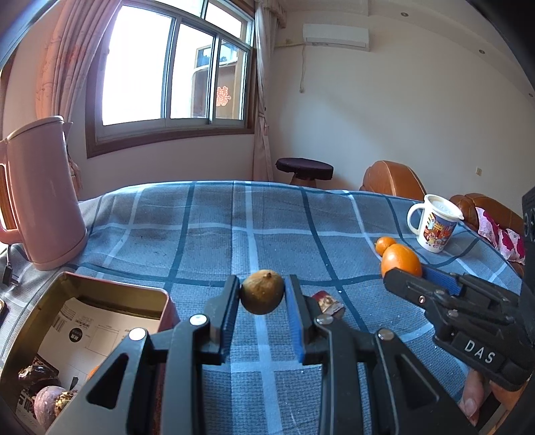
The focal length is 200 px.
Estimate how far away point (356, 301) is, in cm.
21.0
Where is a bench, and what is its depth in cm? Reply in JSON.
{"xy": [201, 233], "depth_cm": 29.1}
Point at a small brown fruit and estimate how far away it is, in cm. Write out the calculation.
Pixel: (262, 291)
Edge pixels: (262, 269), (262, 314)
Size in pixels = 314 - 269 = 45 px
Real size ~ 2.7 cm
Distance = focal length * real size / size in pixels = 200 * 2.7 / 45 = 12.0 cm
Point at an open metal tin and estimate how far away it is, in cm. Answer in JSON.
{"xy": [159, 301], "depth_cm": 15.4}
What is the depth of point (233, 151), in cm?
191.2
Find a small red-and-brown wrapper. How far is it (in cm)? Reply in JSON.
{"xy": [329, 303], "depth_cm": 16.8}
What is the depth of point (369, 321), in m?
0.181
